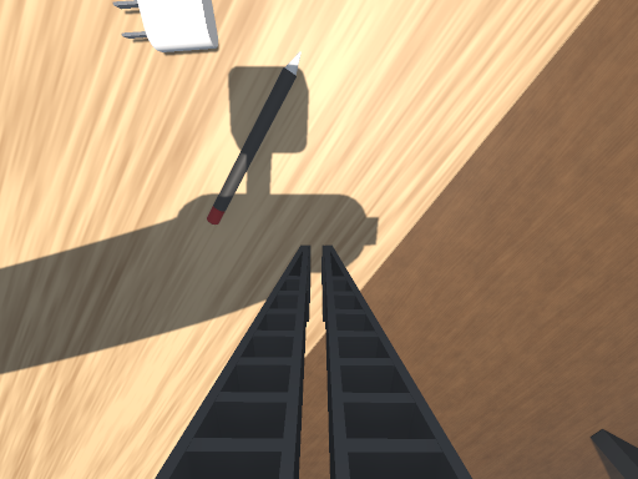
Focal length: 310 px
Please report the distance between the lens and the pen located at x=254, y=140. Use cm. Round it. Return JSON.
Answer:
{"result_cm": 18}
What's the z-distance of the charger located at x=175, y=24 from the camera? Use cm. Round it. Return JSON.
Answer:
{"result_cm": 15}
I want to know how far the spot at pixel x=537, y=9 is from the camera. Use cm. Round it. Return JSON.
Answer:
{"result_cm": 17}
What's the distance from my viewpoint to the spot at pixel x=324, y=236? Use cm. Round it. Return JSON.
Answer:
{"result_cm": 22}
Can you tell how far the spot at pixel x=188, y=388 is from the camera? Use cm. Round it. Return JSON.
Answer:
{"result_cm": 28}
What distance is the spot at pixel x=492, y=321 from the camera at? Use cm. Round it. Return JSON.
Answer:
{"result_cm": 105}
For this image, determine the depth of the spot at pixel x=548, y=420. Use cm. Round it. Return JSON.
Answer:
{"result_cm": 129}
Can you tell how far the spot at pixel x=364, y=187 is from the camera? Use cm. Round it. Return JSON.
Answer:
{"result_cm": 21}
